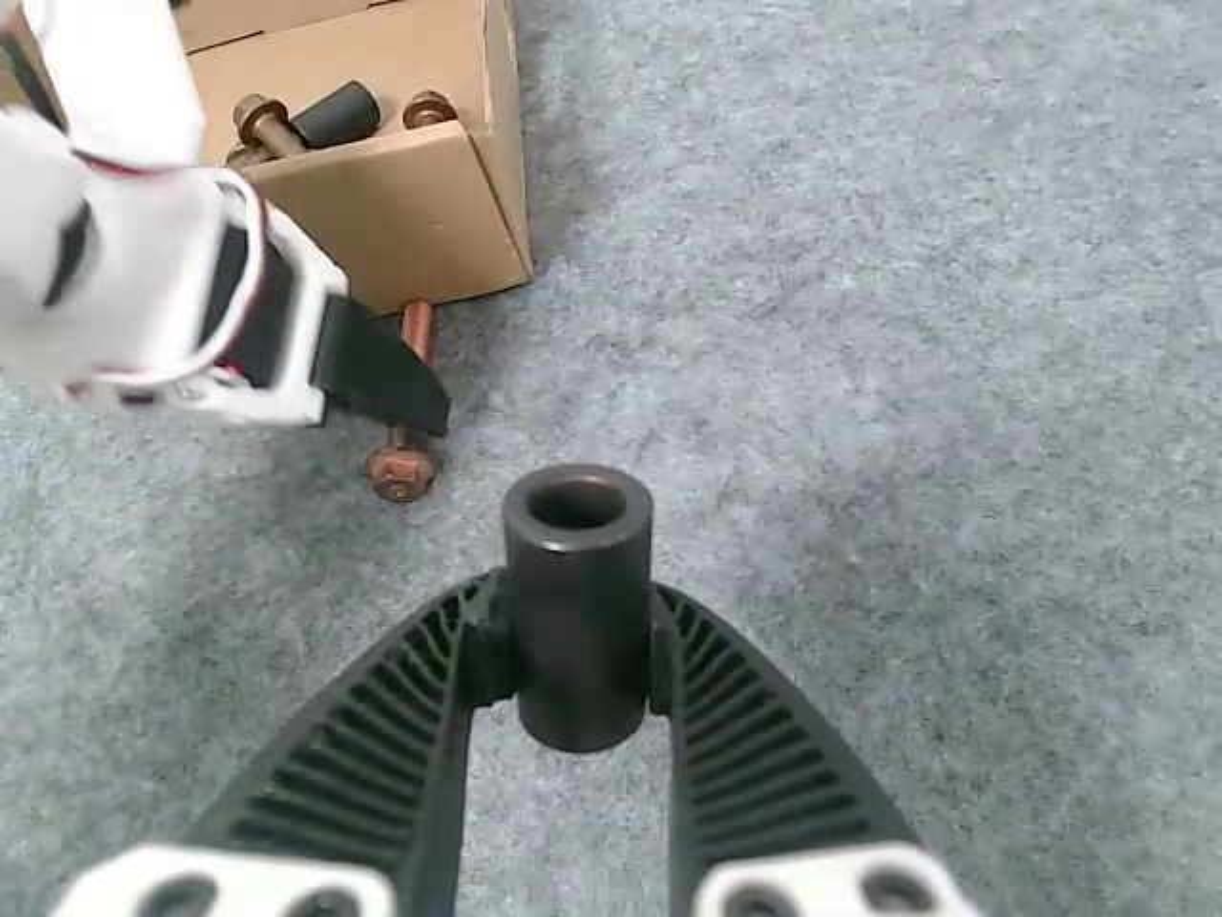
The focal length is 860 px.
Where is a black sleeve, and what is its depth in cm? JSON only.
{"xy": [579, 572], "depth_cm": 11.1}
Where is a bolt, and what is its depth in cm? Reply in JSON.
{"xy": [403, 440], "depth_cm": 26.2}
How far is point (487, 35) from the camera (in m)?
0.271
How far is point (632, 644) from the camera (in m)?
0.122
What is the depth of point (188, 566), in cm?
26.9
